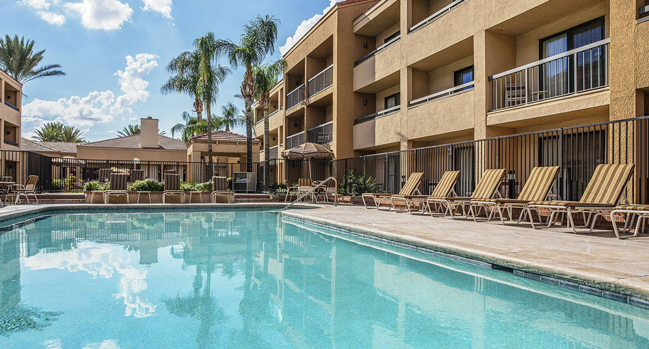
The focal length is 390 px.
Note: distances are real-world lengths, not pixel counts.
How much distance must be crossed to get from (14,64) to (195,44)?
20.5m

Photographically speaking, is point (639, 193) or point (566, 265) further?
point (639, 193)

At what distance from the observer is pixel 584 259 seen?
4301 millimetres

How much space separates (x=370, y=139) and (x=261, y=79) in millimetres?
7401

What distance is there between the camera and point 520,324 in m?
3.30

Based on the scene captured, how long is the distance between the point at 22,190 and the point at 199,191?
6397 millimetres

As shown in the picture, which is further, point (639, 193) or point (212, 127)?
point (212, 127)

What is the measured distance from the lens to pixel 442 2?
15719mm

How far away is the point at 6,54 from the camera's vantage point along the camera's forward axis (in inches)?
1294

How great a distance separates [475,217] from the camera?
9.68m

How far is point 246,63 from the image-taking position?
67.6 ft

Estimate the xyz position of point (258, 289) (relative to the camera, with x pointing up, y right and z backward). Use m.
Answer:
(-1.29, -0.74, -4.39)

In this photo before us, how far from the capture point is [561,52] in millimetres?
10844

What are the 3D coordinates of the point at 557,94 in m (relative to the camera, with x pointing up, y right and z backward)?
(2.24, 6.51, -10.95)

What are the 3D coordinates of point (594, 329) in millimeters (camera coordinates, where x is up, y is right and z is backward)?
(-1253, 2195, -3184)

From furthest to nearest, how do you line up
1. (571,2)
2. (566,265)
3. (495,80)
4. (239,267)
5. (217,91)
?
(217,91), (495,80), (571,2), (239,267), (566,265)

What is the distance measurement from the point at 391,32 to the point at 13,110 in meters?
27.0

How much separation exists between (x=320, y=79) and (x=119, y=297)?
1924 centimetres

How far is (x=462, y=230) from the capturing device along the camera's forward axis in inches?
281

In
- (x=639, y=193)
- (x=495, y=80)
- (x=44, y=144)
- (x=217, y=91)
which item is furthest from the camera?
(x=44, y=144)

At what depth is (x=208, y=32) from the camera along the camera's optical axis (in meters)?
24.1

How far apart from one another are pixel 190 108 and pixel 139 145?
776cm

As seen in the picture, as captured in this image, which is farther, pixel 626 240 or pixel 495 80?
pixel 495 80
